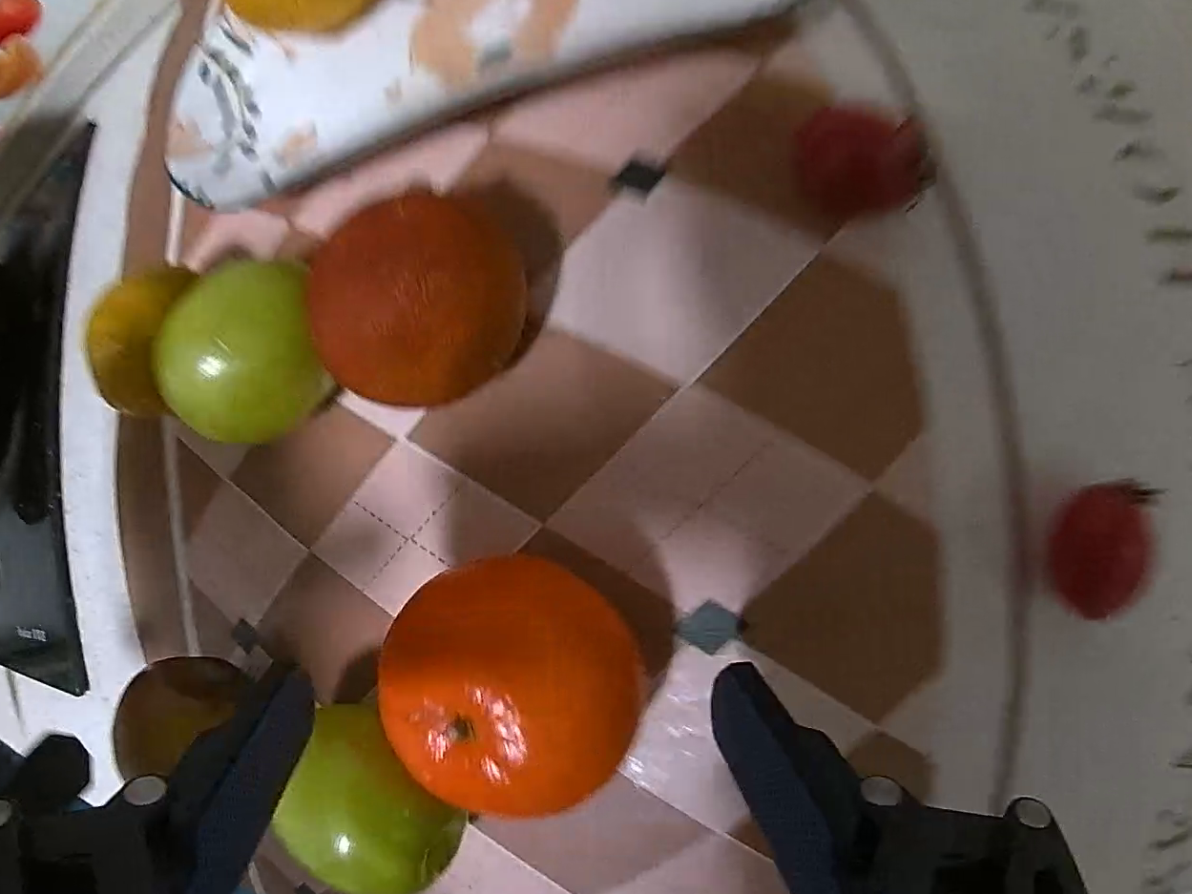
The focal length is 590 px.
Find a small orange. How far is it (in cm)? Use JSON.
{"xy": [512, 682], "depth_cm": 11.4}
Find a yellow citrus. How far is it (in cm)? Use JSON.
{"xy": [130, 312], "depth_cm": 16.0}
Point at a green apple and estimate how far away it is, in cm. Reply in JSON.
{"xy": [240, 372], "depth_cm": 14.5}
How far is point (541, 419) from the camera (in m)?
0.156
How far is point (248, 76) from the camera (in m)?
0.191
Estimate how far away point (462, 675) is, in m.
0.117
